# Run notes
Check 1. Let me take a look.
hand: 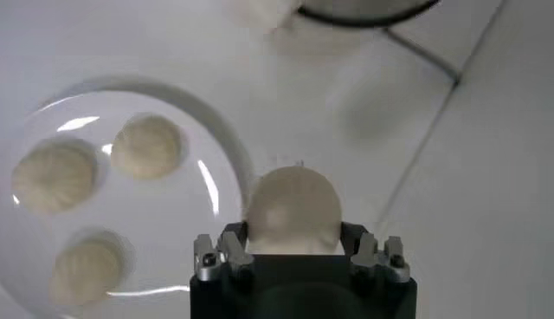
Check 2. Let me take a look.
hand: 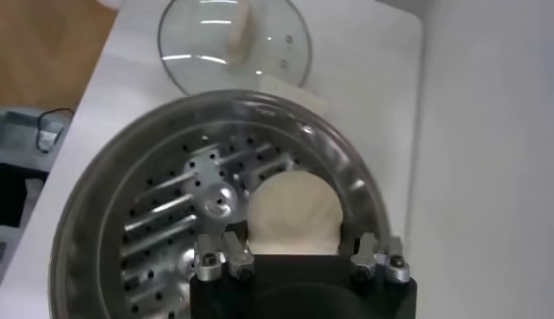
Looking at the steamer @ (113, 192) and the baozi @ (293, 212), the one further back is the steamer.
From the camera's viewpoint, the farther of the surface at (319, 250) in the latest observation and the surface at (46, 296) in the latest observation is the surface at (46, 296) in the latest observation.
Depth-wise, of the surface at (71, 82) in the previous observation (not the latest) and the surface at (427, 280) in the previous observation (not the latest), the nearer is the surface at (71, 82) in the previous observation (not the latest).
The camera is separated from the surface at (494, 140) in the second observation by 39 cm.
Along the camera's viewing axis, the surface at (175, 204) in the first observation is 44 cm out.
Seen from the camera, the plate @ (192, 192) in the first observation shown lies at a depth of 44 cm.
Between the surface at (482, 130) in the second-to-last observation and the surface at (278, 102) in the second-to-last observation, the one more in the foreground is the surface at (278, 102) in the second-to-last observation.
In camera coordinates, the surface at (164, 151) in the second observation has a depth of 33 cm.
